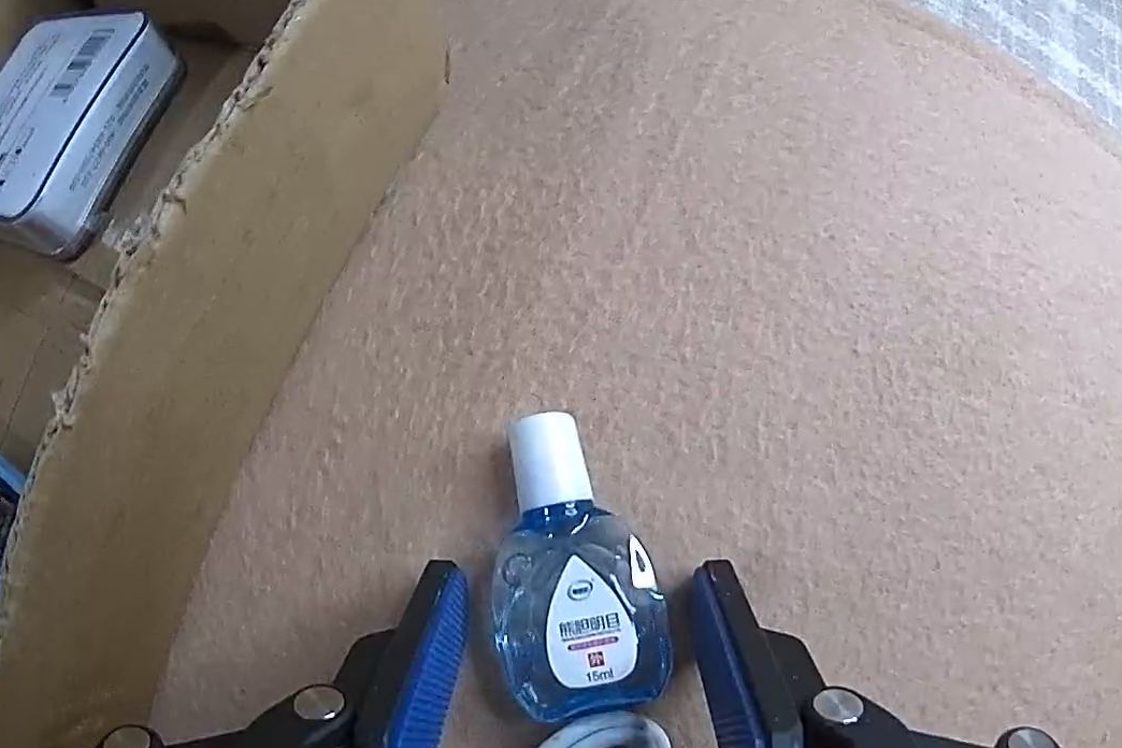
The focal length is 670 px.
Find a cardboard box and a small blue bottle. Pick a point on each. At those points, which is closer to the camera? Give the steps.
Cardboard box: at (133, 367), depth ≈ 7.7 cm
Small blue bottle: at (575, 600), depth ≈ 11.3 cm
Comparison: 7.7 < 11.3
Closer: cardboard box
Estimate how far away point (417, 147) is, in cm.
14.7
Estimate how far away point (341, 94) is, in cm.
10.0
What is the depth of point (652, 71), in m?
0.151
